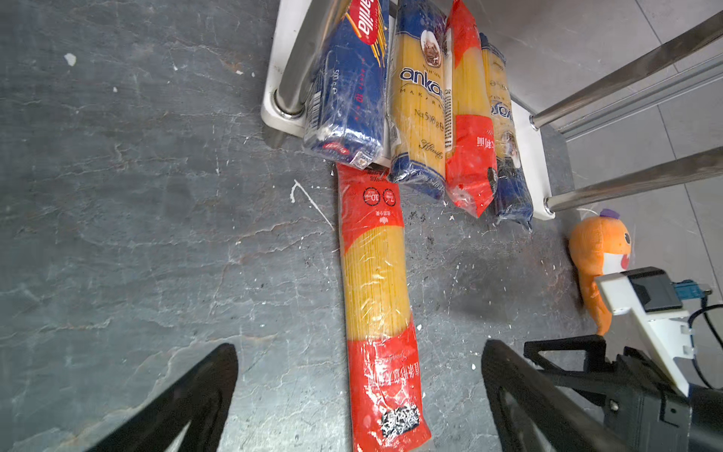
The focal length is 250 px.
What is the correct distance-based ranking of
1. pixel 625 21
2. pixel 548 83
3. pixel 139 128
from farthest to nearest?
pixel 548 83 > pixel 625 21 > pixel 139 128

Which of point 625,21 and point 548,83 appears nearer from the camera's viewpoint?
point 625,21

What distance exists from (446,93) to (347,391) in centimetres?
34.1

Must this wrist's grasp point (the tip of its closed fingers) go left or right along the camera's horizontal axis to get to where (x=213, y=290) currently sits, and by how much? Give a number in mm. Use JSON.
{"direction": "left", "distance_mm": 130}

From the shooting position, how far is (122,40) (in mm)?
231

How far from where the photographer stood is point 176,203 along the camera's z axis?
224 mm

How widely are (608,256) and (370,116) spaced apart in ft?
1.946

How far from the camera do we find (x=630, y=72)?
37.7cm

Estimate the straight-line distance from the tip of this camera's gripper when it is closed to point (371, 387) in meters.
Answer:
0.191

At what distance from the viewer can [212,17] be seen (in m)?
0.279

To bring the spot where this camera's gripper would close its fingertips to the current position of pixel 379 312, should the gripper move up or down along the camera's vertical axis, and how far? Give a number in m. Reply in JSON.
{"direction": "down", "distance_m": 0.045}

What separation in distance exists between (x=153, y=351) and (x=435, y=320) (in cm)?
30.1

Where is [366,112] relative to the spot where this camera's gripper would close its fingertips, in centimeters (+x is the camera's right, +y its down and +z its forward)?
(0.6, -13.2, 11.9)

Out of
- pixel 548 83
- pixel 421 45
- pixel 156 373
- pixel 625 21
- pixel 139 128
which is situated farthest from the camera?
pixel 548 83

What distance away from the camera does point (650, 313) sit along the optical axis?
0.714 ft

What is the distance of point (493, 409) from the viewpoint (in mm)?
89

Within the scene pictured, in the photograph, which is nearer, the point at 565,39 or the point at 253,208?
the point at 253,208

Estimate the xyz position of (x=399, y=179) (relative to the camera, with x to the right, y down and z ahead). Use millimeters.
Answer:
(37, -32, 248)

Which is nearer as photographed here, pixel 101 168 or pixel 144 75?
pixel 101 168

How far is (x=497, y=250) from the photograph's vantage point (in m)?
0.451

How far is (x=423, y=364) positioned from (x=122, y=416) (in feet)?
0.940

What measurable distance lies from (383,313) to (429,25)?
33.5 centimetres

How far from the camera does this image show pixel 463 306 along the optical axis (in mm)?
376

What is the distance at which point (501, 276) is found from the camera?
1.439 ft

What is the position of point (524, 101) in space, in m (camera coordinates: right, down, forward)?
(0.444, -0.288, 0.687)

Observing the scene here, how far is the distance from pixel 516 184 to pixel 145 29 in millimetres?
441

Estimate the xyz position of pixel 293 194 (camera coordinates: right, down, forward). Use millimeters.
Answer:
(-75, -21, 281)
